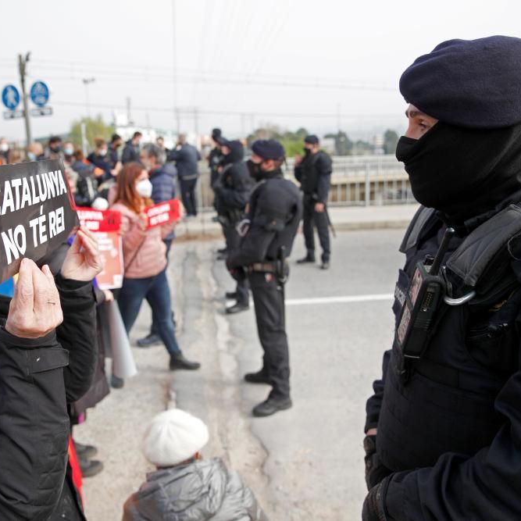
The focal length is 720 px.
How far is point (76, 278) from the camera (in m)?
1.368
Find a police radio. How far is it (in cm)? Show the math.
Position in the image: (422, 301)
Edges: (405, 358), (447, 228)
Span in pixels = sqrt((447 - 405)^2 + (358 - 228)^2) = 137 px
Real span: about 19.5 cm
Distance = focal length * real span / span in pixels = 720 * 19.5 / 137 = 102.5 cm
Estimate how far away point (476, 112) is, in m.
0.964
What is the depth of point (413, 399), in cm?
107.1
